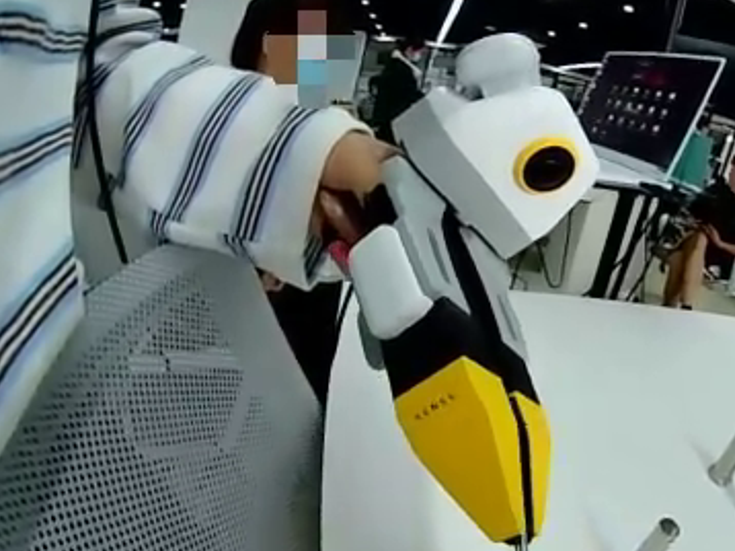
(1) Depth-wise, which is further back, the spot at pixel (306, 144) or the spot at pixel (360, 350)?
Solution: The spot at pixel (360, 350).
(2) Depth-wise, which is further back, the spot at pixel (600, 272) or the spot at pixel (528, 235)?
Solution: The spot at pixel (600, 272).
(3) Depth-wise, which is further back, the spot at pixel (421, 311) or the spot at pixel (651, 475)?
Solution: The spot at pixel (651, 475).
